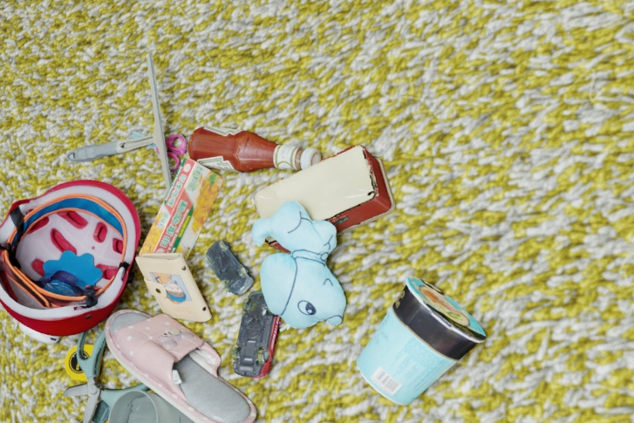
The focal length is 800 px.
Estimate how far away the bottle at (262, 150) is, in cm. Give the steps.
Endpoints: (188, 145), (320, 160)
Real size ≈ 18.9 cm
Size in the image = √((320 − 188)² + (160 − 145)²) = 133 px
Depth = focal length × real size ÷ size in the image = 800 × 18.9 ÷ 133 = 113.7 cm
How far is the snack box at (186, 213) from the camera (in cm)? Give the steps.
Endpoints: (188, 156), (141, 254)
Real size ≈ 15.7 cm
Size in the image = √((188 − 141)² + (254 − 156)²) = 109 px
Depth = focal length × real size ÷ size in the image = 800 × 15.7 ÷ 109 = 115.2 cm
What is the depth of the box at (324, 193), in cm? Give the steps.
Endpoints: (257, 212), (381, 162)
Real size ≈ 17.4 cm
Size in the image = √((381 − 257)² + (212 − 162)²) = 134 px
Depth = focal length × real size ÷ size in the image = 800 × 17.4 ÷ 134 = 103.9 cm
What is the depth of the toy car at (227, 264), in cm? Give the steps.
Endpoints: (211, 245), (246, 291)
Real size ≈ 8.2 cm
Size in the image = √((246 − 211)² + (291 − 245)²) = 58 px
Depth = focal length × real size ÷ size in the image = 800 × 8.2 ÷ 58 = 113.1 cm
